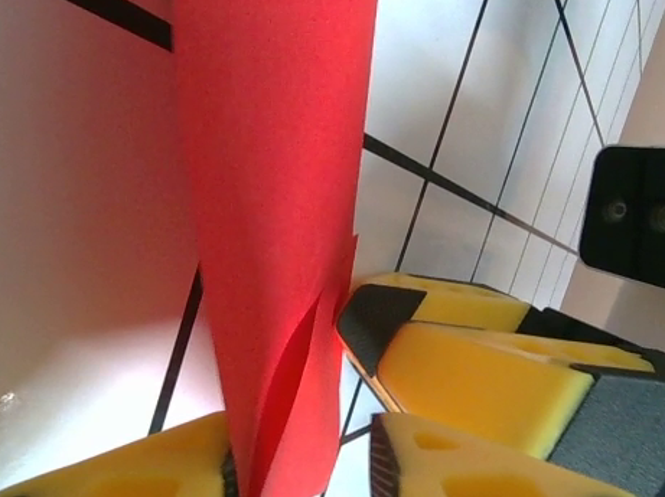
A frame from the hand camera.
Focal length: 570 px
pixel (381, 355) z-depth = 13 cm
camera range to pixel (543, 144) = 33 cm
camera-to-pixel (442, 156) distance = 20 cm
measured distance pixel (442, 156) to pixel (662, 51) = 62 cm
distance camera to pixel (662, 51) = 68 cm
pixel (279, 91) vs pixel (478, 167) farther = pixel (478, 167)
